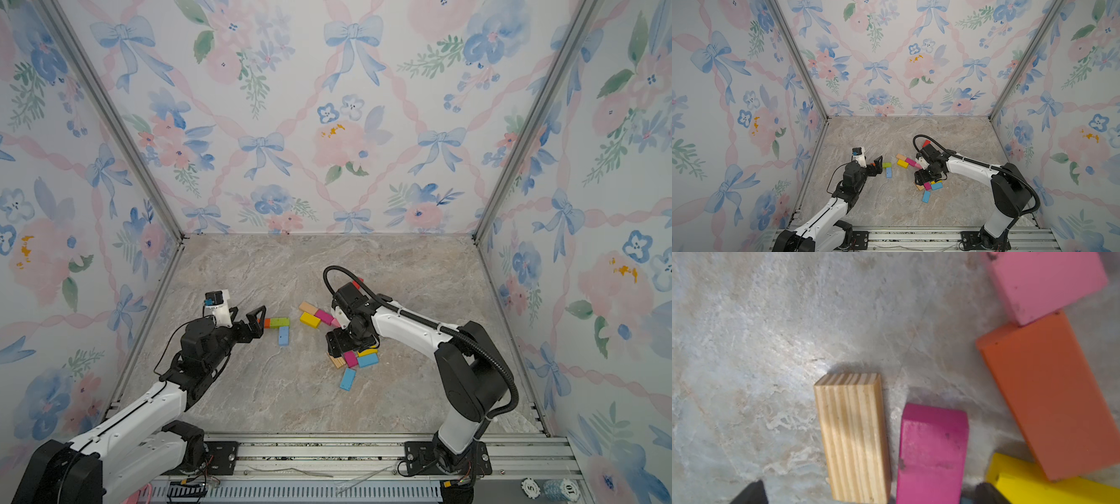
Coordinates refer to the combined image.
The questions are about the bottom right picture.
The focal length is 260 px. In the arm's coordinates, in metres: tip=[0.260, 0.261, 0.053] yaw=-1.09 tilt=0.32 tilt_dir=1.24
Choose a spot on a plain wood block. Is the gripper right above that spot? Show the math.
Plain wood block: at (853, 439)
Where the gripper would land: (893, 438)
Error right in the image ≈ -0.018 m
Error up in the image ≈ 0.004 m
Image right, in the arm's axes = (cos(yaw), sin(yaw)) = (cos(-1.09), sin(-1.09)) = (0.462, -0.887)
Image up, in the arm's axes = (-sin(yaw), cos(yaw)) = (0.887, 0.462)
Move = error right * image right + error up * image up = -0.018 * (0.462, -0.887) + 0.004 * (0.887, 0.462) = (-0.005, 0.018) m
Target = tip + move = (0.260, 0.261) + (-0.005, 0.018) = (0.255, 0.279) m
Length of the move = sqrt((-0.005)^2 + 0.018^2) = 0.019 m
Lined up (within 0.02 m)? 0.019 < 0.02, so yes
